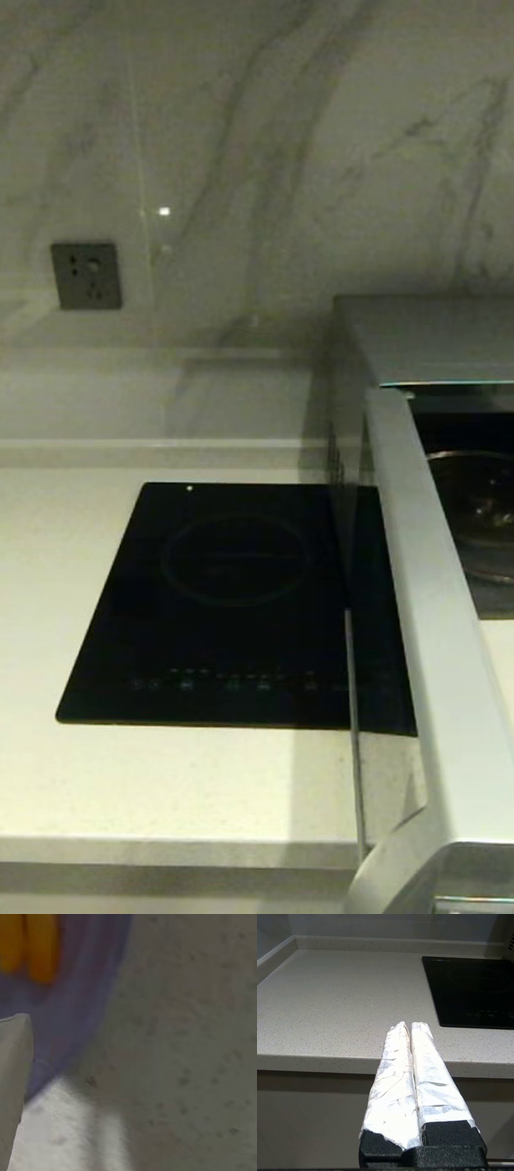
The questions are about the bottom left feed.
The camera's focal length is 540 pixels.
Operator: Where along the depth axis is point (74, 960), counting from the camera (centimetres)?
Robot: Approx. 15.7 cm
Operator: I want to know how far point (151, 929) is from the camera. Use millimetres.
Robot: Approx. 157 mm
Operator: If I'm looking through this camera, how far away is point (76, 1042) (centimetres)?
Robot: Approx. 15.4 cm
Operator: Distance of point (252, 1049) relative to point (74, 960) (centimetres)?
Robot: Approx. 6.0 cm
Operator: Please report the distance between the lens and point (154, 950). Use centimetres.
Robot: Approx. 15.9 cm
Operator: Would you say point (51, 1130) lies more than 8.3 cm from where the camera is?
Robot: Yes
